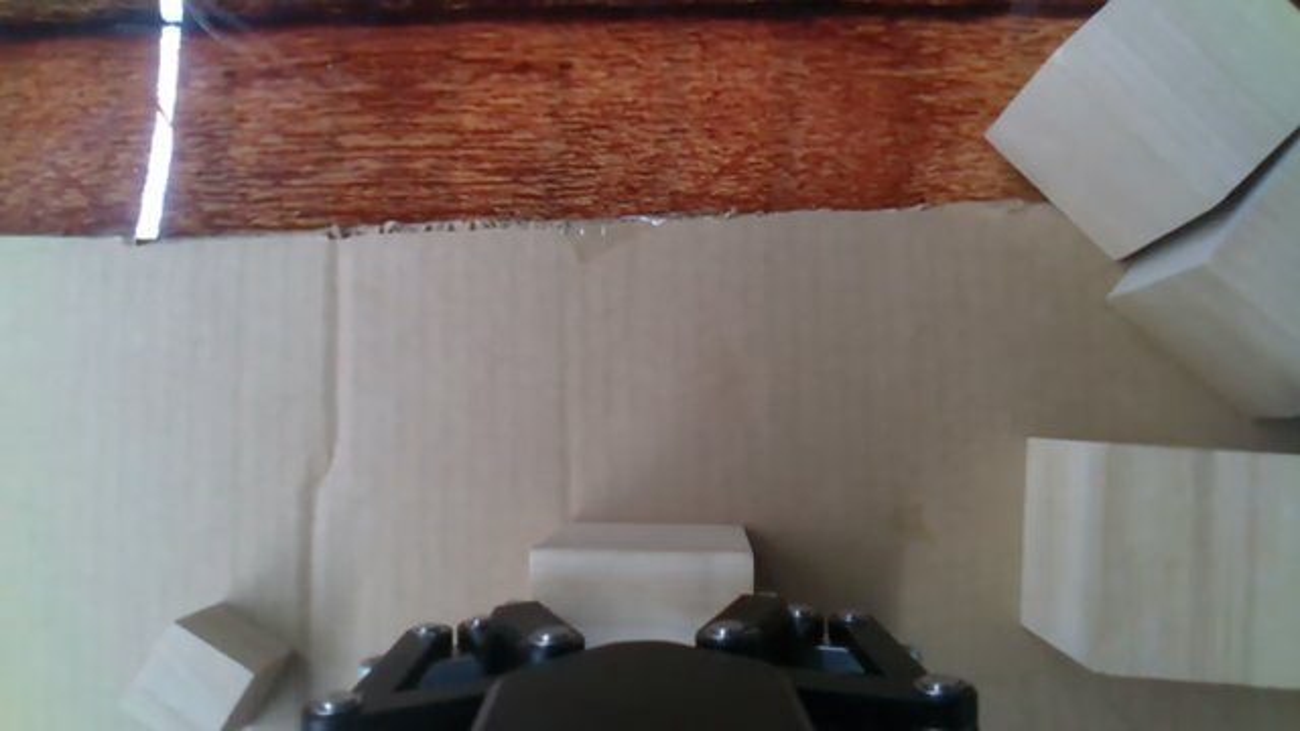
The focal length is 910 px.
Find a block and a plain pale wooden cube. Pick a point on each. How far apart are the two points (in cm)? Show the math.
Block: at (1162, 526), depth ≈ 24.2 cm
Plain pale wooden cube: at (634, 579), depth ≈ 24.5 cm
Offset in the image plane ≈ 14.0 cm
Depth offset = 24.5 − 24.2 = 0.3 cm
Straight-line distance = √(offset in the image plane² + depth offset²) = √(14.0² + 0.3²) = 14.0 cm
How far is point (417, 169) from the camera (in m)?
0.323
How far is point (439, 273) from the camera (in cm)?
31.6
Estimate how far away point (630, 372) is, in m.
0.310
